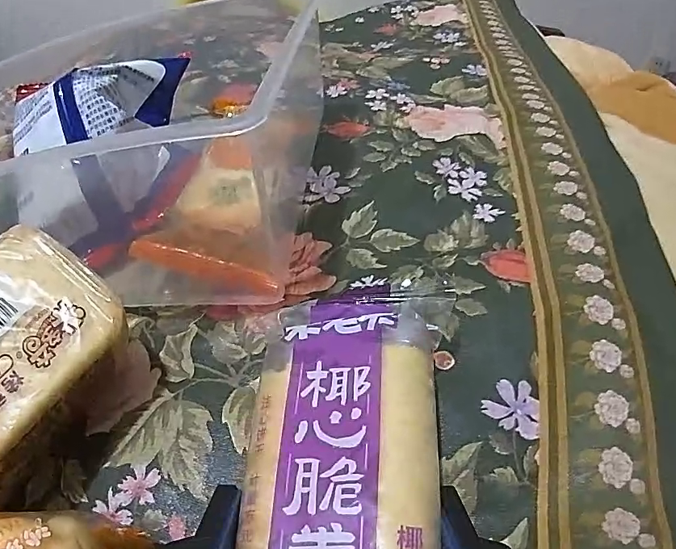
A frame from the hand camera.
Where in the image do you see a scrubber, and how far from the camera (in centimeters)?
This photo doesn't show any scrubber.

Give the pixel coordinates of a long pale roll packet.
(x=338, y=516)

